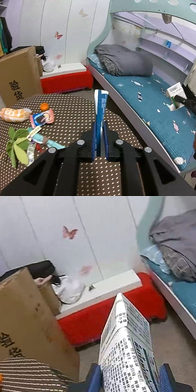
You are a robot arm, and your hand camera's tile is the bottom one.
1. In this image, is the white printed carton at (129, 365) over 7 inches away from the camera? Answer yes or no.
no
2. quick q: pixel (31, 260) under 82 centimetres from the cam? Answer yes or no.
no
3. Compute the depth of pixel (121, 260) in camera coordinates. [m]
1.592
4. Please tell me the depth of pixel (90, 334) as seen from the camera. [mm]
1440
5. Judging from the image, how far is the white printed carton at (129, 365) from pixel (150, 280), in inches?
55.8
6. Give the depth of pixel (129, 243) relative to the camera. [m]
1.530
